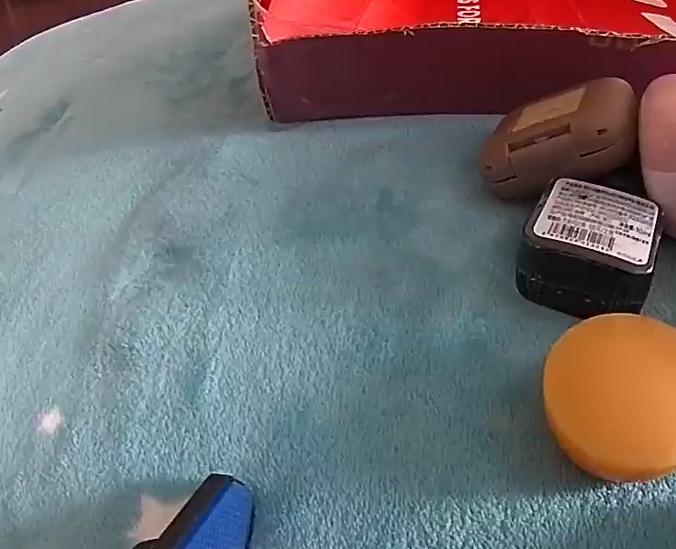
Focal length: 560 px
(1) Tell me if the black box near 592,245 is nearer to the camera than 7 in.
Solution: yes
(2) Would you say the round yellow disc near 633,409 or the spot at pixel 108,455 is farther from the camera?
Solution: the spot at pixel 108,455
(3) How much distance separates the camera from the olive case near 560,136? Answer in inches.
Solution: 5.7 in
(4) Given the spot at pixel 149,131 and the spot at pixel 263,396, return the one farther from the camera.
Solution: the spot at pixel 149,131
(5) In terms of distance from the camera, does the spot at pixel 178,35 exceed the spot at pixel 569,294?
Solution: yes
